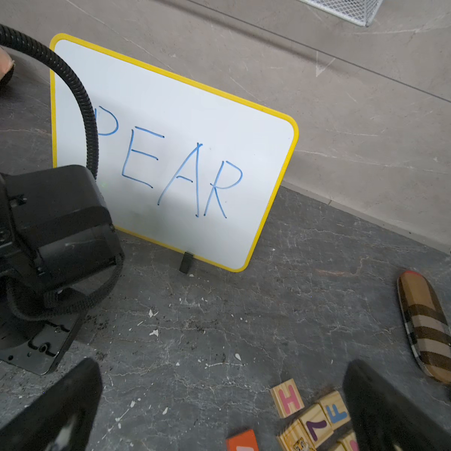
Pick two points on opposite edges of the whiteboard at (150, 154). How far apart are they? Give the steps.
Actual span ≈ 21.3 cm
Edges: (122, 231), (179, 76)
Span in pixels = √((179 - 122)² + (231 - 76)²) = 165 px
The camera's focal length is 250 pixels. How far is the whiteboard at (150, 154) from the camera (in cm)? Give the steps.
Depth = focal length · actual span / span in pixels = 250 · 21.3 / 165 = 32.3 cm
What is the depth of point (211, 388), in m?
0.303
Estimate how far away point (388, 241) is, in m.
0.514
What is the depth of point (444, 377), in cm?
34.7
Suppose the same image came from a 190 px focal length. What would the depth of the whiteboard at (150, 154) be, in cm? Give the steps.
Depth = focal length · actual span / span in pixels = 190 · 21.3 / 165 = 24.5 cm
